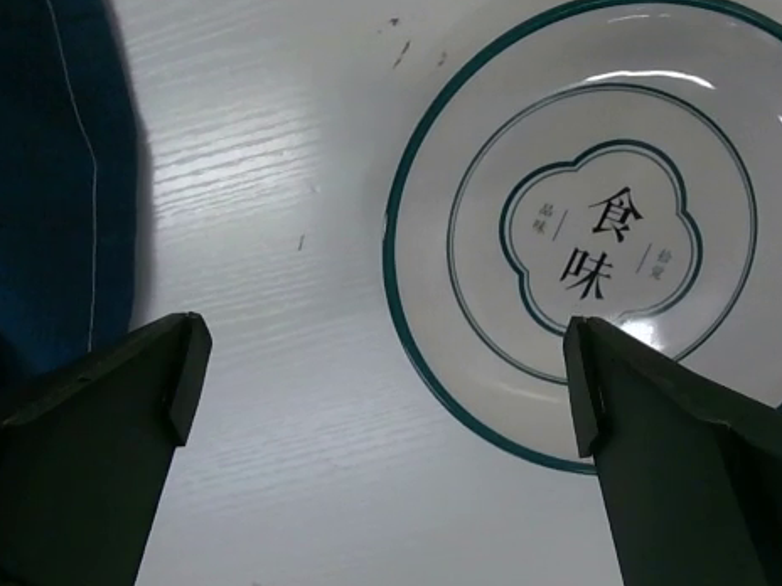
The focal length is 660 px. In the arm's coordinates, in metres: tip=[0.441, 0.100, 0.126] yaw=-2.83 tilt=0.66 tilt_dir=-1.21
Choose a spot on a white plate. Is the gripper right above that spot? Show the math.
White plate: pixel (651, 162)
Spot straight below the gripper: (405, 240)
Gap right in the picture ~ 0.091 m
Gap up in the picture ~ 0.029 m
Picture right, in the arm's axes = (cos(yaw), sin(yaw)) = (cos(-2.83), sin(-2.83)) = (-0.952, -0.307)
Picture up, in the arm's axes = (-sin(yaw), cos(yaw)) = (0.307, -0.952)
Move = gap right * picture right + gap up * picture up = 0.091 * (-0.952, -0.307) + 0.029 * (0.307, -0.952) = (-0.078, -0.056) m
Target = tip + move = (0.441, 0.100) + (-0.078, -0.056) = (0.363, 0.044) m
Length of the move = sqrt((-0.078)**2 + (-0.056)**2) = 0.096 m
Lined up (within 0.02 m)? 0.096 >= 0.02, so no
